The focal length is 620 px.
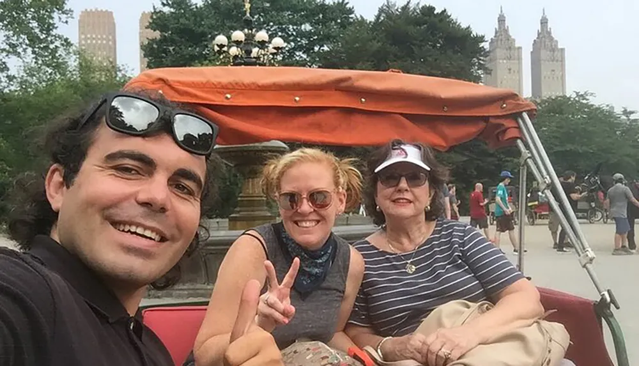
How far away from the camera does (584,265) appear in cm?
318

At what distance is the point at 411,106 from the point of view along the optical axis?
3.33 meters

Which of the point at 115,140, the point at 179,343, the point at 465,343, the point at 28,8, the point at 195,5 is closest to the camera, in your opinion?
the point at 115,140

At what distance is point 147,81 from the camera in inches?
113

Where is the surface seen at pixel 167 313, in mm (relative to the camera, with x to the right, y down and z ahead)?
(-763, 652, 3125)

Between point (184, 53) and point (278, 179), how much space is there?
3389 centimetres

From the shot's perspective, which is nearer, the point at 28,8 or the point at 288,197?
the point at 288,197

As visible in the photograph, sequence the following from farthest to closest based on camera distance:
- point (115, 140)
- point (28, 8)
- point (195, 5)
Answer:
point (195, 5) → point (28, 8) → point (115, 140)

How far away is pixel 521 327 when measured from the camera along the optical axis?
106 inches

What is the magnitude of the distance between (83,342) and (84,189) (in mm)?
444

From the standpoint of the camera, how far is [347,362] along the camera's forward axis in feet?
7.77

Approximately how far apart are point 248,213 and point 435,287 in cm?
783

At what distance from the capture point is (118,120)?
5.34ft

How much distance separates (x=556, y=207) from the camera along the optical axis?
11.1ft

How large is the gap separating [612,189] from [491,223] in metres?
13.2

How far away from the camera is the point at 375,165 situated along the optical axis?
318 cm

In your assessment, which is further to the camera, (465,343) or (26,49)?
(26,49)

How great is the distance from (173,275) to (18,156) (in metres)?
26.5

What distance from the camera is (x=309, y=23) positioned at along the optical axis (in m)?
38.2

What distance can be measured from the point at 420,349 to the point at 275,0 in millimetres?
38046

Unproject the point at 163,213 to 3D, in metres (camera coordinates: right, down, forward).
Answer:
(-0.41, 0.08, 1.62)

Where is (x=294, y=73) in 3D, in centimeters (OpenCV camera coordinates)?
(-12, -55, 314)

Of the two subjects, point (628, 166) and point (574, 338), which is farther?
point (628, 166)
